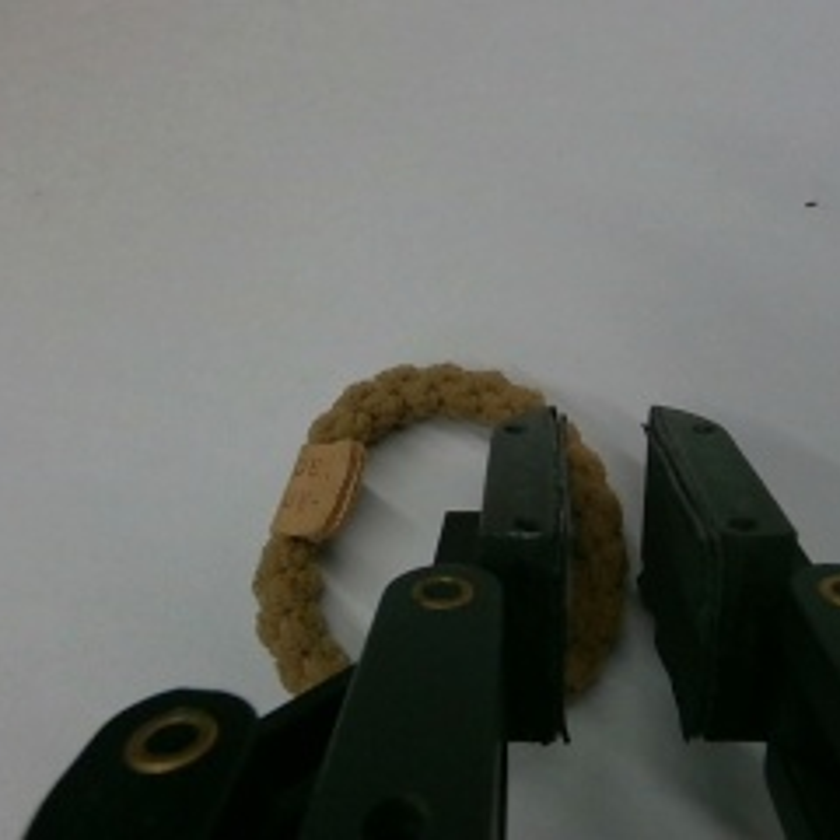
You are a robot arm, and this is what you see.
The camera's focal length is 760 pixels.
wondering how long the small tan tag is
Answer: 1.6 cm
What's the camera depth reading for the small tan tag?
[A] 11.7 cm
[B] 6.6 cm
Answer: [A]
